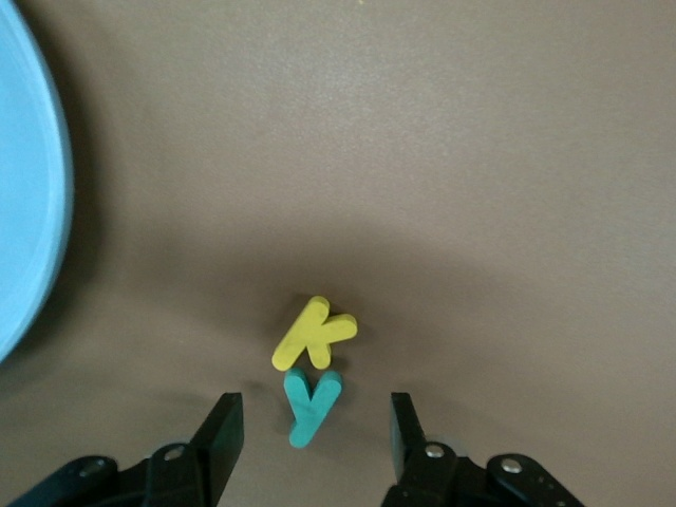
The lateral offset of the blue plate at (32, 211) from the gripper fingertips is 11 centimeters to the left.
